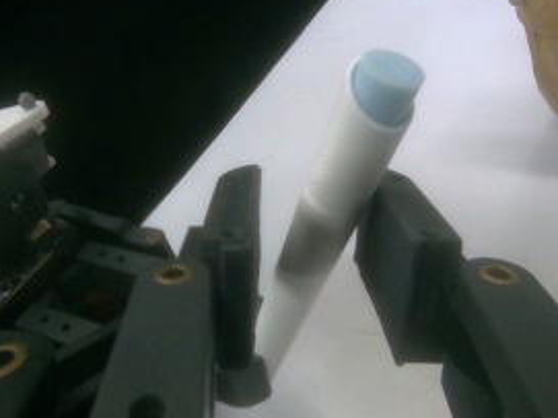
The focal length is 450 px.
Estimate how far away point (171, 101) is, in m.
1.19
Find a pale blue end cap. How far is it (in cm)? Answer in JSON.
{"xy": [386, 73], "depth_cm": 6.7}
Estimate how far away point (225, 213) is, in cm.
7.9
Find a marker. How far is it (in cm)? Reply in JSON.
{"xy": [373, 112], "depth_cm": 7.0}
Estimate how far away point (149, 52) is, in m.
1.16
